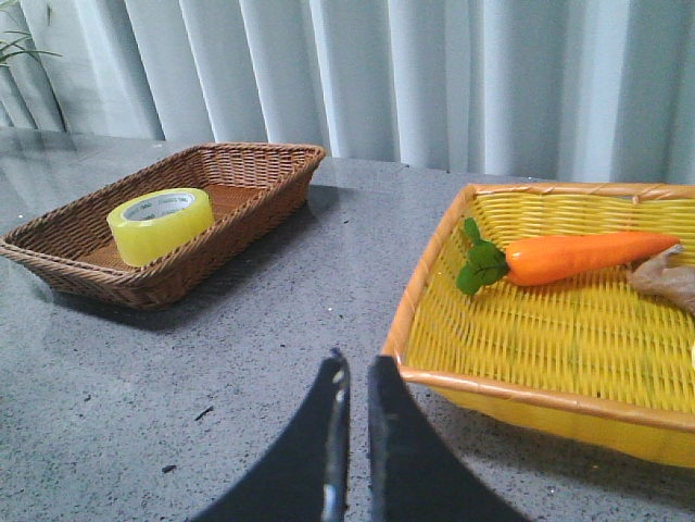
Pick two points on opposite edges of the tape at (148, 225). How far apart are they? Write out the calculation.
Real span: about 10.8 cm
Edges: (116, 242), (207, 197)
Span in pixels = sqrt((207 - 116)^2 + (242 - 197)^2) = 102 px
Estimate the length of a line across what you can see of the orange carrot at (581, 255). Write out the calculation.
Real span: about 13.3 cm
Edges: (507, 264), (670, 246)
Span in pixels = sqrt((670 - 507)^2 + (264 - 246)^2) = 164 px
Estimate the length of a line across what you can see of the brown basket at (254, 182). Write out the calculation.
Real span: about 33.4 cm
Edges: (51, 285), (321, 160)
Span in pixels = sqrt((321 - 51)^2 + (285 - 160)^2) = 298 px
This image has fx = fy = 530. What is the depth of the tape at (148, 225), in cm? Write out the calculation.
Depth = focal length * real span / span in pixels = 530 * 10.8 / 102 = 56.1 cm
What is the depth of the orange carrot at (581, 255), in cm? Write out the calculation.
Depth = focal length * real span / span in pixels = 530 * 13.3 / 164 = 43.0 cm
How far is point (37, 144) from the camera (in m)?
1.204
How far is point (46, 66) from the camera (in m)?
1.181
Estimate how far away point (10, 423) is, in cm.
41.0
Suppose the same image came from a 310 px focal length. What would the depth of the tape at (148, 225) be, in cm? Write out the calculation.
Depth = focal length * real span / span in pixels = 310 * 10.8 / 102 = 32.8 cm
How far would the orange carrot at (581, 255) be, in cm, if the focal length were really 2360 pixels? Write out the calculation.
Depth = focal length * real span / span in pixels = 2360 * 13.3 / 164 = 191.4 cm
